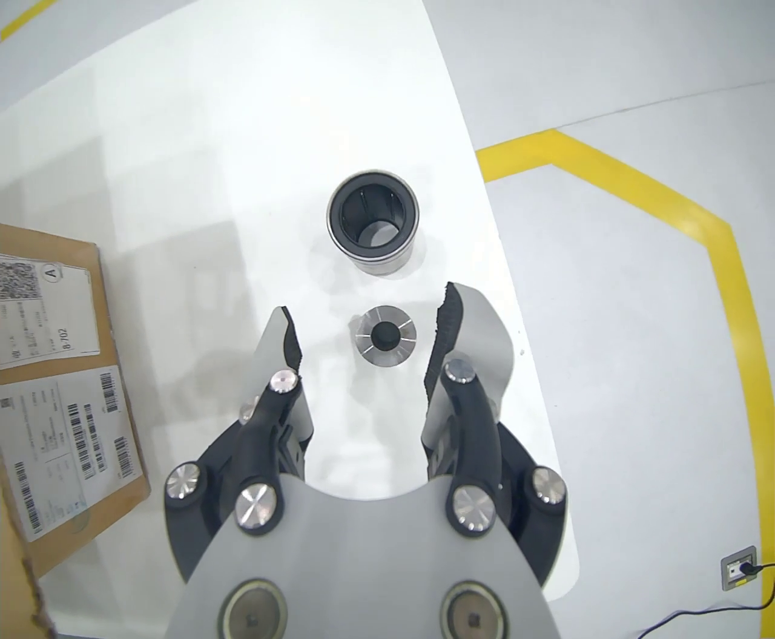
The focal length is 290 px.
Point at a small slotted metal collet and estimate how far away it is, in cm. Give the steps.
Position in the image: (384, 336)
Endpoints: (359, 322), (413, 350)
Size in pixels = sqrt((413 - 359)^2 + (350 - 322)^2) = 61 px
Actual size: about 3.7 cm
Distance = focal length * actual size / size in pixels = 290 * 3.7 / 61 = 17.6 cm
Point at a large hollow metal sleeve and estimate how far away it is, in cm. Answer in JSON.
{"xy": [373, 221], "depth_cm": 21.3}
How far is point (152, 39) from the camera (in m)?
0.245
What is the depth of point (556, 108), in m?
0.776
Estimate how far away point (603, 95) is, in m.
0.759
